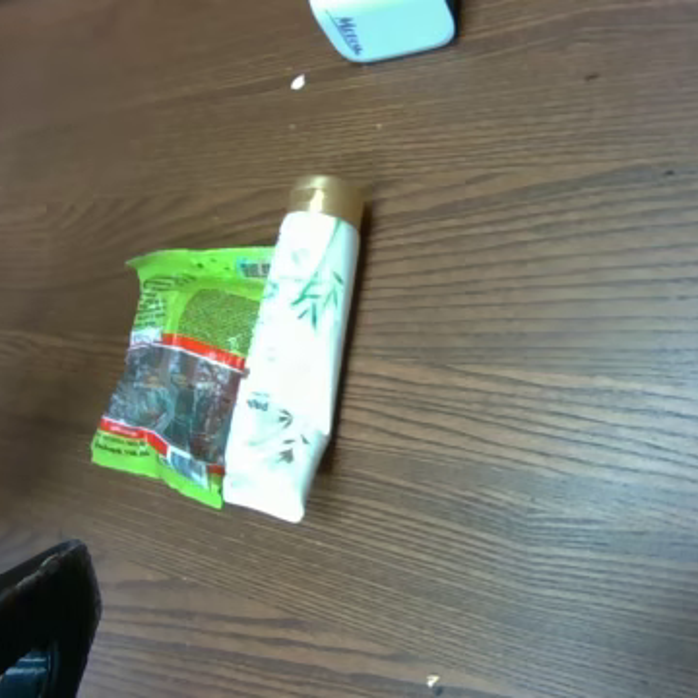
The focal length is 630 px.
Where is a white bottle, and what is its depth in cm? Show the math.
Position in the image: (289, 388)
Edge pixels: (259, 511), (342, 180)
Apparent size = sqrt((342 - 259)^2 + (511 - 180)^2) = 341 px
Real size: about 20.5 cm
Depth = focal length * real size / apparent size = 630 * 20.5 / 341 = 37.9 cm
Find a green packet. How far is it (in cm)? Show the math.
Position in the image: (159, 439)
Edge pixels: (156, 477), (201, 251)
Apparent size = sqrt((201 - 156)^2 + (477 - 251)^2) = 230 px
Real size: about 15.9 cm
Depth = focal length * real size / apparent size = 630 * 15.9 / 230 = 43.6 cm
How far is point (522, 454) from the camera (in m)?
0.34
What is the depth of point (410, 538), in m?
0.36
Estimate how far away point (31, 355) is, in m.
0.56
